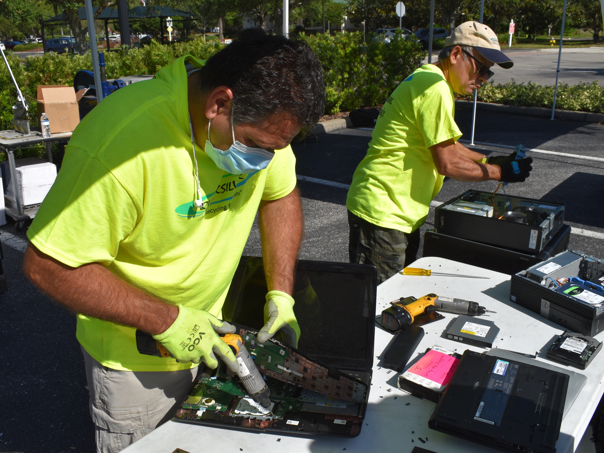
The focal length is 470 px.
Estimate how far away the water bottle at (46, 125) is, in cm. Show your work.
Edge pixels: (43, 112), (46, 137)
Physical span ~ 28.1 cm
Span in the image = sqrt((46 - 43)**2 + (137 - 112)**2) = 25 px
Depth = focal length * physical span / span in the image = 470 * 28.1 / 25 = 528.3 cm
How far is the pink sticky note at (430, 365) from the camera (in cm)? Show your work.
Edge pixels: (412, 365), (450, 380)
Physical span ~ 13.7 cm
Span in the image = sqrt((450 - 412)**2 + (380 - 365)**2) = 41 px
Depth = focal length * physical span / span in the image = 470 * 13.7 / 41 = 157.0 cm
